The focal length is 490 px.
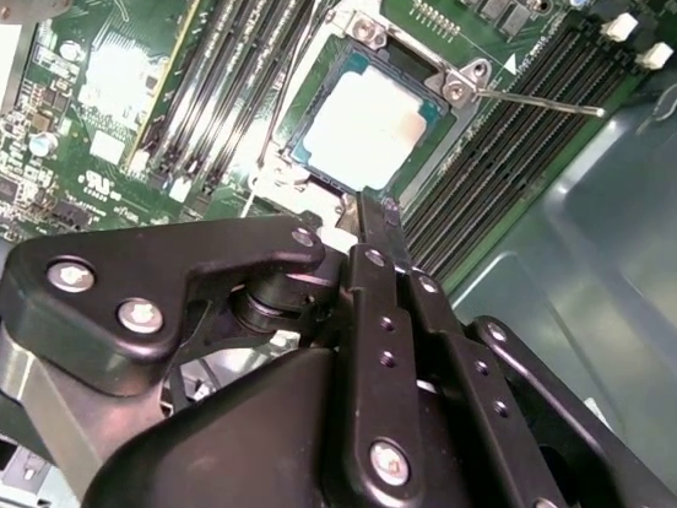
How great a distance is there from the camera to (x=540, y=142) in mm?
220

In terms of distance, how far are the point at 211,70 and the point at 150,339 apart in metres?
0.161

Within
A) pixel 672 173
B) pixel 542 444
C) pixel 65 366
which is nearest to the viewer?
pixel 65 366

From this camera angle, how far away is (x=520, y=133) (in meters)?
0.217

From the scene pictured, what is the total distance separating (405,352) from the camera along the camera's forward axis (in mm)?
88

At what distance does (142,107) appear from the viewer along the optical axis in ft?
0.686

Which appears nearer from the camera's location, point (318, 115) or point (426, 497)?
point (426, 497)

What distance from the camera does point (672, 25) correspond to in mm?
198

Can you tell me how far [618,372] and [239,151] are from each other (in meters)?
0.172

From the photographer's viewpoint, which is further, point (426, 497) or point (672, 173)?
point (672, 173)

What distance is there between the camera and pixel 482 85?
20.7 cm

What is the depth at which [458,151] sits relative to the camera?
22.2 cm

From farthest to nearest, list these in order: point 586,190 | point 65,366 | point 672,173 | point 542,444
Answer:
point 586,190, point 672,173, point 542,444, point 65,366

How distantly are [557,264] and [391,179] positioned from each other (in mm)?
80

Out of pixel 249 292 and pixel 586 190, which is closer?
pixel 249 292

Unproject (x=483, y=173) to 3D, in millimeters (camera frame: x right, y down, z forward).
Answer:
(67, -37, 226)

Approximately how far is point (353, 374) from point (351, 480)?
19mm

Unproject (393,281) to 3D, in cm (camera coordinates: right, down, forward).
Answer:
(1.3, 0.6, 11.3)

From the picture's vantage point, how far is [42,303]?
63 mm

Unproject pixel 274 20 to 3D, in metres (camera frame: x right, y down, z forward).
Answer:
(-0.026, -0.093, 0.192)

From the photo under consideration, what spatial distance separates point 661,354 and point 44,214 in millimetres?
263

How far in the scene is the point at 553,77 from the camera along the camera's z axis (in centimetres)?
20.4
